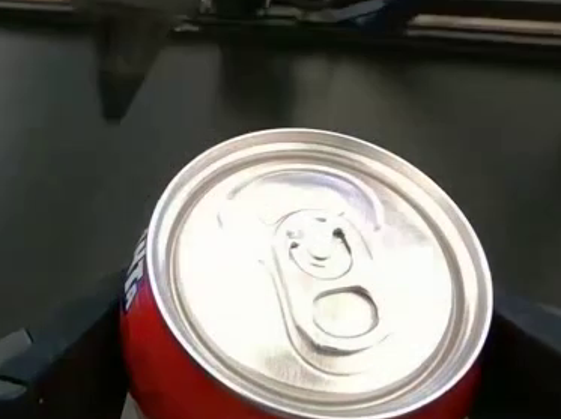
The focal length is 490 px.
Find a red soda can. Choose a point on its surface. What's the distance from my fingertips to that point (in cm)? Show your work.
Where the fingertips would meet: pixel (290, 295), depth: about 11.0 cm
Red soda can: pixel (309, 296), depth: about 7.7 cm
Forward = object depth - fingertip depth = 7.7 - 11.0 = -3.3 cm
Right of the fingertips: about 0.0 cm
Down from the fingertips: about -0.5 cm
Distance = sqrt(forward^2 + right^2 + down^2) = sqrt((-3.3)^2 + 0.0^2 + (-0.5)^2) = 3.3 cm
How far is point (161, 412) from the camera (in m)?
0.077
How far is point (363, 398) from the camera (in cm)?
6.8
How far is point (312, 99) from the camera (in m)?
0.439
